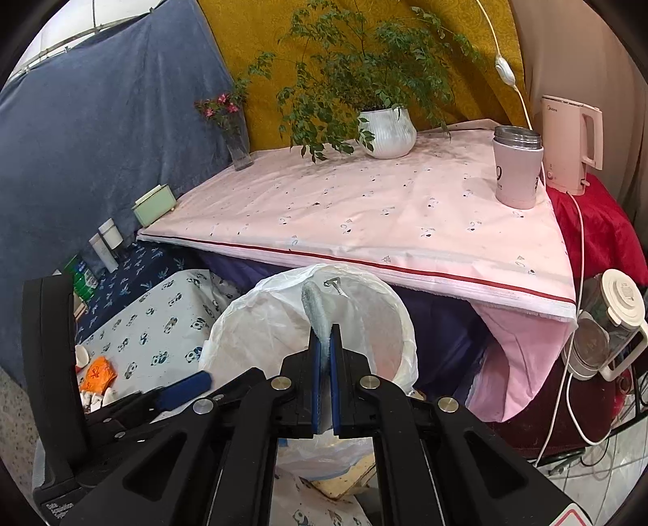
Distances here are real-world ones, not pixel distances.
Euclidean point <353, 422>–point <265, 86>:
116.5 centimeters.
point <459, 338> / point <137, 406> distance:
62.7 centimeters.
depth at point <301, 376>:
8.6 centimeters.
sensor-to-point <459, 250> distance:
26.2 centimeters.
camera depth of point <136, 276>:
68.2 centimeters.
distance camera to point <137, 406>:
11.6 centimeters.
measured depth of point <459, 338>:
53.9 centimeters.
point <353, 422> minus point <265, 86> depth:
-76.7 centimeters.
